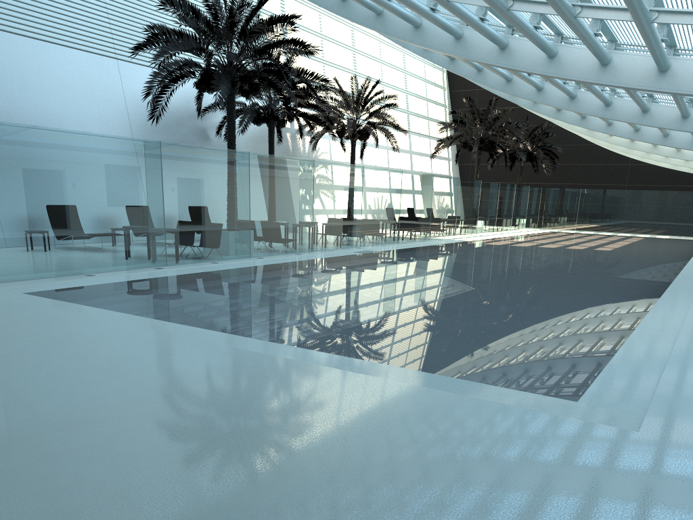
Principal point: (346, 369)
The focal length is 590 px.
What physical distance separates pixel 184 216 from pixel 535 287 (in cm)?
794

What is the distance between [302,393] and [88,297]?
232 inches

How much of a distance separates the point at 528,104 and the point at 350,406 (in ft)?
70.7

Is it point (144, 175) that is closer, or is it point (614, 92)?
point (144, 175)

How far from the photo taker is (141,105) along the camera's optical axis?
19.9 meters

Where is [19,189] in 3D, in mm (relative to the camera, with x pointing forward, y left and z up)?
(10250, 5684, 3136)

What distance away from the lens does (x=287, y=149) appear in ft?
86.9

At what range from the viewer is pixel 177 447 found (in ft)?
12.9

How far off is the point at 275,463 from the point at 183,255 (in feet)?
35.9

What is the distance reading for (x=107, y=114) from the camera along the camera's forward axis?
1883 centimetres

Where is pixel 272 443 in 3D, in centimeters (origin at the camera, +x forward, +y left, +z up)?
(405, 51, -50)

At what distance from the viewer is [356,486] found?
348cm

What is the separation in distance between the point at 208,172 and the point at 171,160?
114cm

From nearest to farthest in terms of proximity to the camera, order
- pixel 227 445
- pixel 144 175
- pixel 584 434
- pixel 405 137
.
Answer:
pixel 227 445 < pixel 584 434 < pixel 144 175 < pixel 405 137

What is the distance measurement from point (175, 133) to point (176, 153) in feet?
30.4

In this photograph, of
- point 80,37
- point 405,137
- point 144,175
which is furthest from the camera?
point 405,137

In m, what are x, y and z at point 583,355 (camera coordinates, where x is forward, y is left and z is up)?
(6.88, -2.76, 0.16)

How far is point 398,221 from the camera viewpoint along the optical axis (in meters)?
22.3

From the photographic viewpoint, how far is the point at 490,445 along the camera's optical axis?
414 centimetres

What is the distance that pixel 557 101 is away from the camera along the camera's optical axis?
1638cm

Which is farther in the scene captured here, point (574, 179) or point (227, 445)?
point (574, 179)

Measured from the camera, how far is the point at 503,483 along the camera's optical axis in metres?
3.58

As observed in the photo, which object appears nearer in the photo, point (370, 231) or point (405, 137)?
point (370, 231)
